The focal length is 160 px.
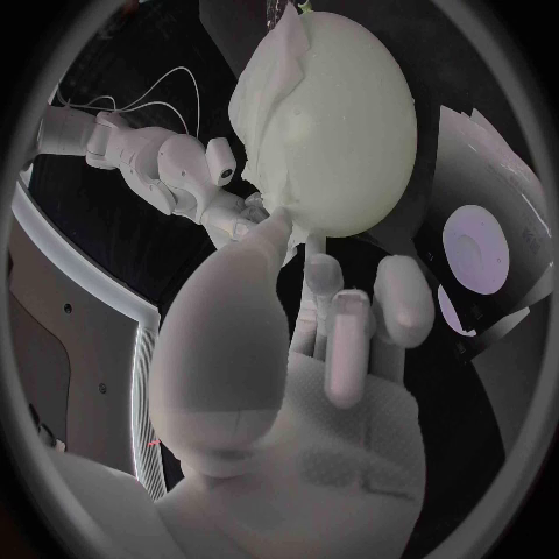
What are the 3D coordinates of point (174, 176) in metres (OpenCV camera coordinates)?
(-0.172, -0.136, 0.201)

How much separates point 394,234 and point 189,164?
0.355 meters

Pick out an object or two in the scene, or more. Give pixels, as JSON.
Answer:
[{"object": "balloon", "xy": [349, 117]}]

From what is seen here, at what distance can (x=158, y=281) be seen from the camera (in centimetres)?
128.4

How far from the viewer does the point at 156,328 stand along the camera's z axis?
1.335 m

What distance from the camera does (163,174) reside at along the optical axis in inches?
7.62

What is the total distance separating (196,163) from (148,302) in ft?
5.573

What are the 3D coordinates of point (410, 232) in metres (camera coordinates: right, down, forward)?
(0.200, -0.060, 0.190)

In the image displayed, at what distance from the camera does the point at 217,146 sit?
210 mm

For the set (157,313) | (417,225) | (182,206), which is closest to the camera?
(417,225)

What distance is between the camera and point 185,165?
0.206 meters

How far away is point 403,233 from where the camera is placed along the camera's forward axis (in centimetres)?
20.4

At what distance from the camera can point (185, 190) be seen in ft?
0.744

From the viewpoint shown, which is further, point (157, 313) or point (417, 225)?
point (157, 313)

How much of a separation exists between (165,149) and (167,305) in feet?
5.536

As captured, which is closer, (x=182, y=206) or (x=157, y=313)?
(x=182, y=206)

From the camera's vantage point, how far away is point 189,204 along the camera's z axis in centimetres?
24.9

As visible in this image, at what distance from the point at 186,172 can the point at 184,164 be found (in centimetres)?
1.2
